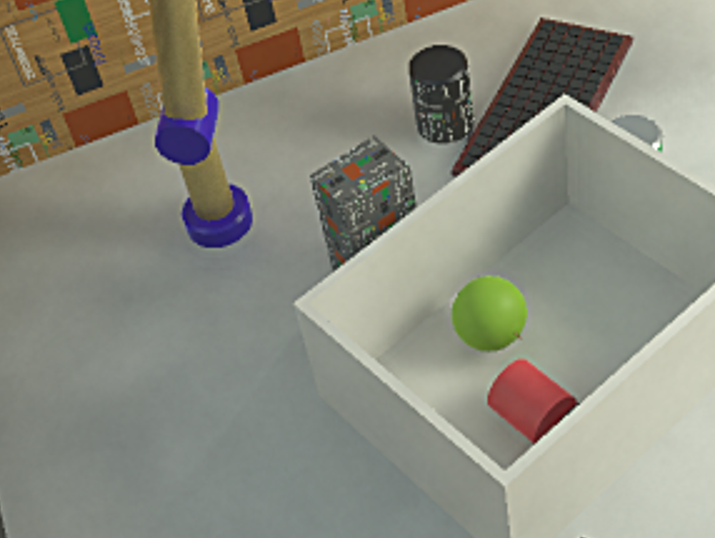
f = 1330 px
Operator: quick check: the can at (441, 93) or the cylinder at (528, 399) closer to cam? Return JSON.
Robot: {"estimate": "cylinder"}
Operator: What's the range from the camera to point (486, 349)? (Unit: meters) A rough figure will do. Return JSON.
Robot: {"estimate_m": 1.4}
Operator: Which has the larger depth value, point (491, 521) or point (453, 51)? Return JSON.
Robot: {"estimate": "point (453, 51)"}
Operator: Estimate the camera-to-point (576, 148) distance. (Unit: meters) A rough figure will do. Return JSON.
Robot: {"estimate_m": 1.5}
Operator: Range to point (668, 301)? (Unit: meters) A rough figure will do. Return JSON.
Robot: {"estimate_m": 1.5}
